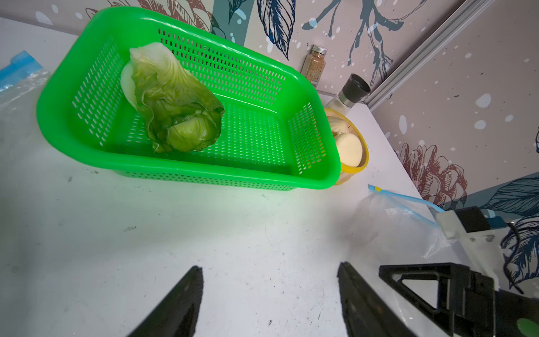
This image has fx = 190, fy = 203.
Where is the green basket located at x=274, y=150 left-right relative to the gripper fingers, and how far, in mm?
13 millimeters right
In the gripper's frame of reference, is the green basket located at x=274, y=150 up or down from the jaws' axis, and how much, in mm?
70 millimeters down
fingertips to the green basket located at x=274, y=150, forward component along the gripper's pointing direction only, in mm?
314 millimeters
